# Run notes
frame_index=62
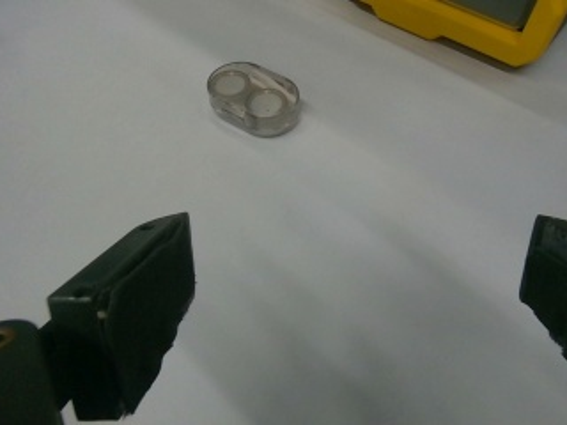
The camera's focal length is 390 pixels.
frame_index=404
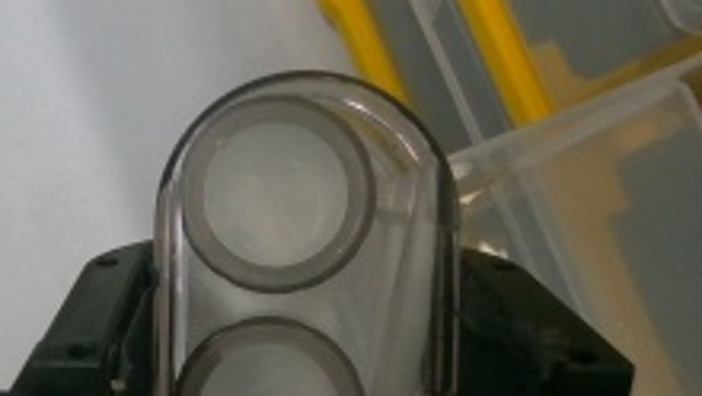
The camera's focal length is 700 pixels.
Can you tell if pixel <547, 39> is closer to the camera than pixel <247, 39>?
yes

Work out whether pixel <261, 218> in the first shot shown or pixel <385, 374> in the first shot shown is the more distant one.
pixel <261, 218> in the first shot shown

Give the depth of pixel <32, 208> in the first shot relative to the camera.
228 millimetres

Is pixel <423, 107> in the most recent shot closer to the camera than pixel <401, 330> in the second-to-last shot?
no

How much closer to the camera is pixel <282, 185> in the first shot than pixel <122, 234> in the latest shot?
85 millimetres

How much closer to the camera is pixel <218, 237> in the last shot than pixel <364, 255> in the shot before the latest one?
120 millimetres

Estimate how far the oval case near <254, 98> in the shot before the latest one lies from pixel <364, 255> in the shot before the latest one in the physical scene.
121 millimetres

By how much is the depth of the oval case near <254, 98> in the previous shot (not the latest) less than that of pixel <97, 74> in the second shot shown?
80 millimetres

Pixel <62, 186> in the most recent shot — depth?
308 millimetres

